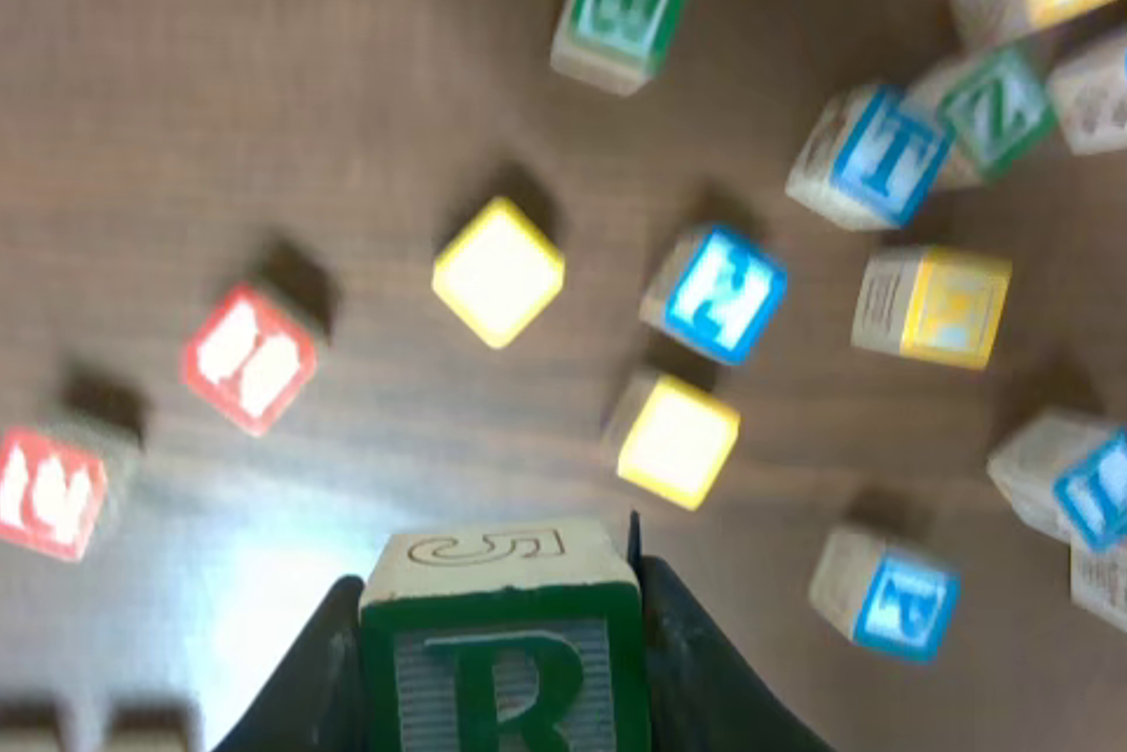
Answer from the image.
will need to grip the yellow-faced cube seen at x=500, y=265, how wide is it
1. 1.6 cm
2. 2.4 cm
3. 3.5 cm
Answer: 3. 3.5 cm
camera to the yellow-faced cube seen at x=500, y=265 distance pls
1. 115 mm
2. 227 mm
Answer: 2. 227 mm
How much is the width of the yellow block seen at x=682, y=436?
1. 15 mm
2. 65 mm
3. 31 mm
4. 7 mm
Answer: 3. 31 mm
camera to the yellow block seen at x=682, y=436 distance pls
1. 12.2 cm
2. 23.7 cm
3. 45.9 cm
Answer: 2. 23.7 cm
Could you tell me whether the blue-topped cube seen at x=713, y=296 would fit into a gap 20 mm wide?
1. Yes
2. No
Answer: 2. No
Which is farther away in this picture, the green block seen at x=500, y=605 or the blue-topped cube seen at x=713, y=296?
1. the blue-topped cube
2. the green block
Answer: 1. the blue-topped cube
